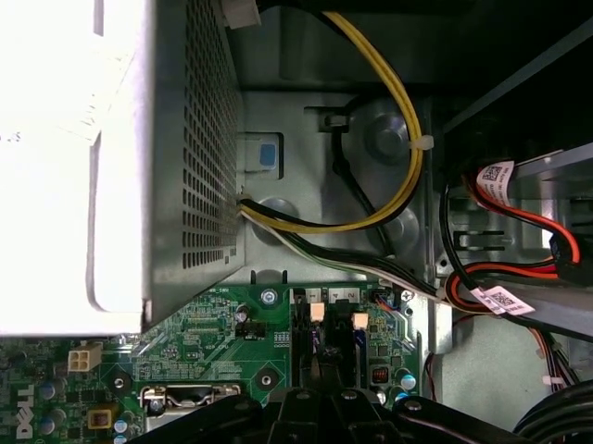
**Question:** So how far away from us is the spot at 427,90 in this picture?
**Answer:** About 20 centimetres

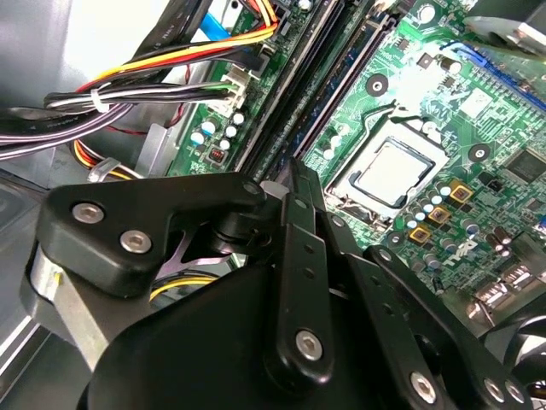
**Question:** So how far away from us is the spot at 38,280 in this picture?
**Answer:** About 8 centimetres

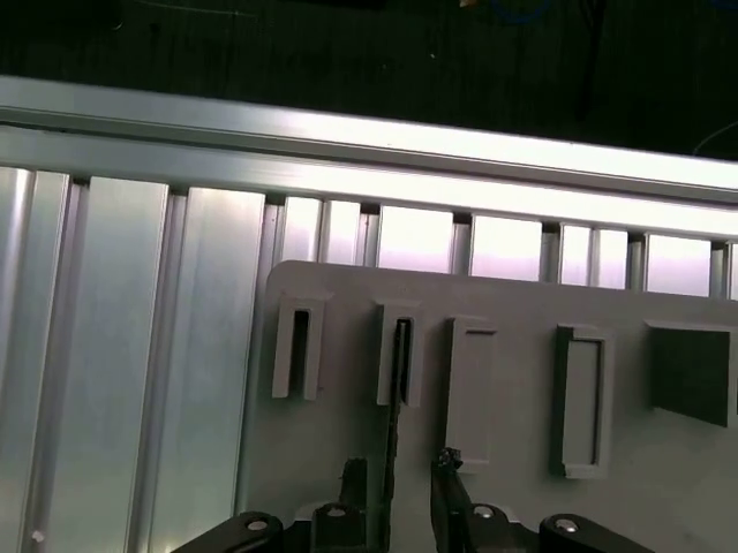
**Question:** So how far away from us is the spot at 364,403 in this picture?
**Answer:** About 18 centimetres

